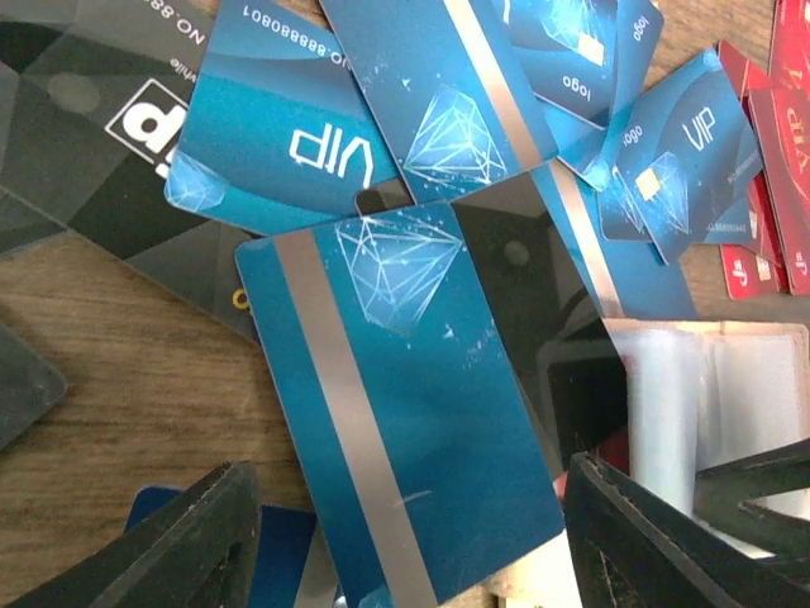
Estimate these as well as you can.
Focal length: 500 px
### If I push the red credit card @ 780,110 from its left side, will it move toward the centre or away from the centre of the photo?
Away from the centre

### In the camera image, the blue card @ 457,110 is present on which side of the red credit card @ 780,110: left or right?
Left

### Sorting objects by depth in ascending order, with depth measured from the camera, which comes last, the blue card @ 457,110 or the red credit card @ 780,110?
The red credit card

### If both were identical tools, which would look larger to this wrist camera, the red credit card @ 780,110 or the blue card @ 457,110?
The blue card

